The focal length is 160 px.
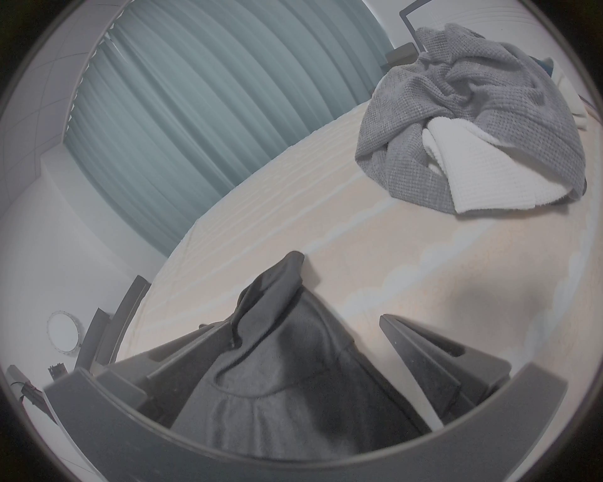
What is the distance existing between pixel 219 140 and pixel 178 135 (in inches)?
15.26

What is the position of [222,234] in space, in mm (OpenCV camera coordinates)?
(-210, -18, 409)

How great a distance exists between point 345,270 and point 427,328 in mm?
72

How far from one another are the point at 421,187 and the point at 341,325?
123 millimetres

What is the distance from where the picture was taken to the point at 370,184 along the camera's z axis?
183mm

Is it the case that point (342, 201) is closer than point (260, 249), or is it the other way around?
point (342, 201)

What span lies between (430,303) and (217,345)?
4.78 inches

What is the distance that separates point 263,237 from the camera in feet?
0.811

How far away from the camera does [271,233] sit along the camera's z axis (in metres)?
0.241

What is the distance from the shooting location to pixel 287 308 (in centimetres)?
11.6

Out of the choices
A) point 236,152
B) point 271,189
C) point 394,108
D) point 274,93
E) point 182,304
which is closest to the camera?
point 394,108

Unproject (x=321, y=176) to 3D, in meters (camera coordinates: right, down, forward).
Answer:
(0.038, -0.118, 0.282)

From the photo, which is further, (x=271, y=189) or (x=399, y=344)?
(x=271, y=189)

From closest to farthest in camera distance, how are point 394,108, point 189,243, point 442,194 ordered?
point 442,194 < point 394,108 < point 189,243

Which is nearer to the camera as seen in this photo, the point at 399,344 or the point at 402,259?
the point at 399,344

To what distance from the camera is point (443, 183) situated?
9.5 centimetres

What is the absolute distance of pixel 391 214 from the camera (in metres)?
0.135

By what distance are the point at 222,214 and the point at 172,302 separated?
0.379 m

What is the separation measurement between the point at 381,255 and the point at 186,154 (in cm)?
162.2

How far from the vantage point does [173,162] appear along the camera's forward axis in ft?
3.718

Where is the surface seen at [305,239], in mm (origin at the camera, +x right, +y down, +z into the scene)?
(5, -2, 184)

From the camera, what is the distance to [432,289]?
3.09 inches

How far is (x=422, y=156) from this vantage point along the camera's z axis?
111 mm
